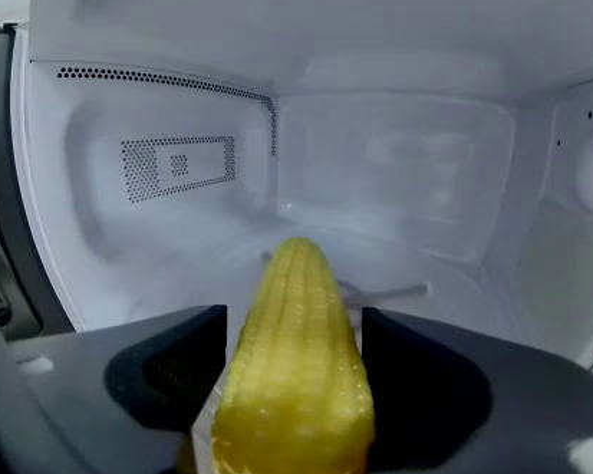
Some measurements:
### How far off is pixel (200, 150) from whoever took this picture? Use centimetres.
22.1

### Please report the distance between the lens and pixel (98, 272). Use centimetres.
13.3

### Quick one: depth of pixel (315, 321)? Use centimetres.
8.3

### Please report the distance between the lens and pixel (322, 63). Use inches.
7.2

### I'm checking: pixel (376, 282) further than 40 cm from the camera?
No

